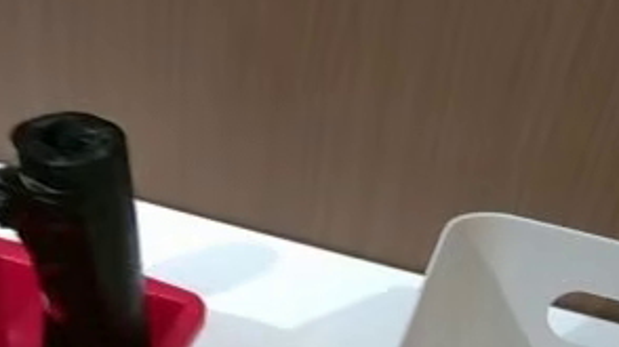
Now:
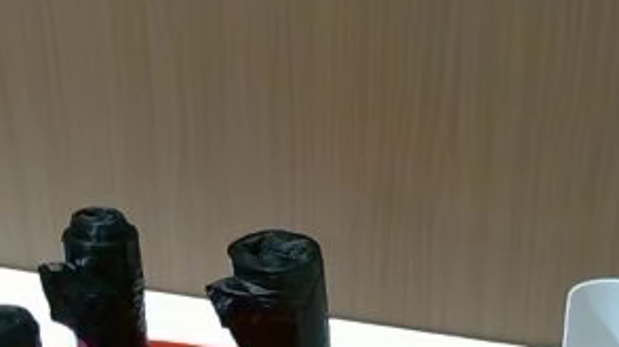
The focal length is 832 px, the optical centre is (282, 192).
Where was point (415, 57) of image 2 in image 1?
out of view
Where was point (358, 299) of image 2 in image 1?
[236, 200]
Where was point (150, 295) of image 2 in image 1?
hidden
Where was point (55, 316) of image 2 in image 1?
out of view
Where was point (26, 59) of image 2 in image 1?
out of view
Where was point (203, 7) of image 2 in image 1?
out of view
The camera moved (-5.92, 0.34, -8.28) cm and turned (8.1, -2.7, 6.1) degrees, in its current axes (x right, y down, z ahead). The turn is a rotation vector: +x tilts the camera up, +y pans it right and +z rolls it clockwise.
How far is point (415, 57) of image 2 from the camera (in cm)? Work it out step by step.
Match in image 1: out of view, so can't triangulate
Estimated depth ≈ 56.3 cm
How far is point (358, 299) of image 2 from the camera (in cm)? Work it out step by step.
Match in image 1: (236, 200)
Lens distortion: small
With the camera's turn undone = (236, 200) rotated by (-8.1, 2.7, -6.1) degrees = (282, 321)
Shift in x = 282 - 358 = -76 px
Pixels from centre = 282 - 282 = 0 px
Depth = (focal length * move right - pixels from centre * move ahead) / shift = (832 * (-5.92) - 0 * (-8.28)) / (-76) = (-4925.44 - 0) / (-76) = -4925.44 / (-76) = 64.8 cm
